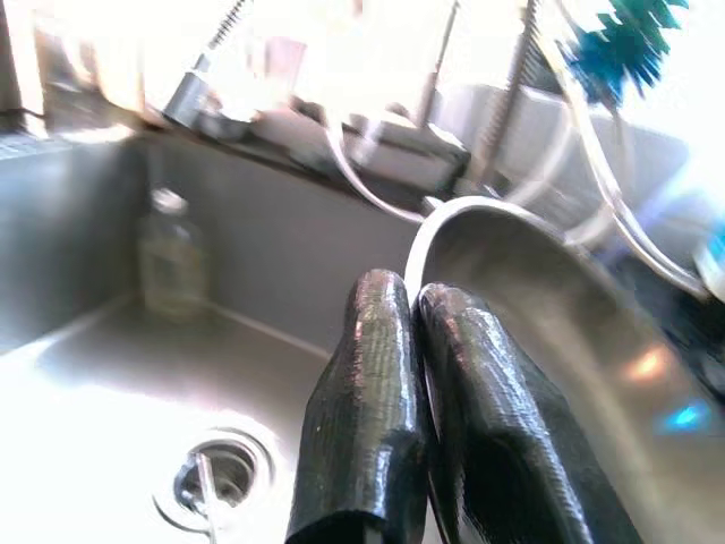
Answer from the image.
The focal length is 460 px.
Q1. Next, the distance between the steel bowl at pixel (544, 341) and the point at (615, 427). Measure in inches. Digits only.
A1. 1.6

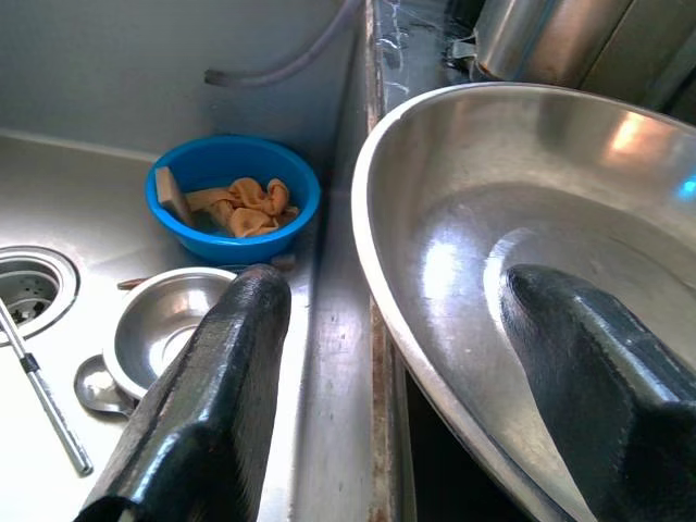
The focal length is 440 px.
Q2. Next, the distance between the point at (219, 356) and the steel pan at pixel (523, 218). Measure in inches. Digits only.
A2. 5.8

